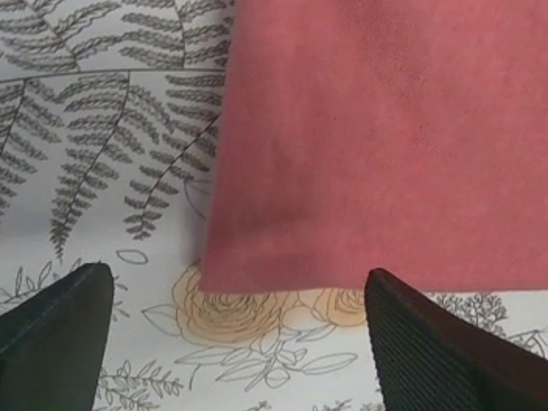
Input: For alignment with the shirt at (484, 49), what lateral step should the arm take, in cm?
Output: right: 6.3 cm
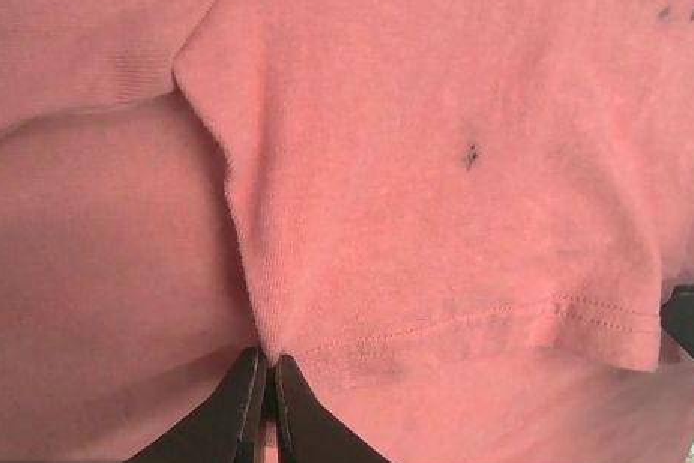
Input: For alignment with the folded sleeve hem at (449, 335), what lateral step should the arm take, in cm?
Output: right: 5.7 cm
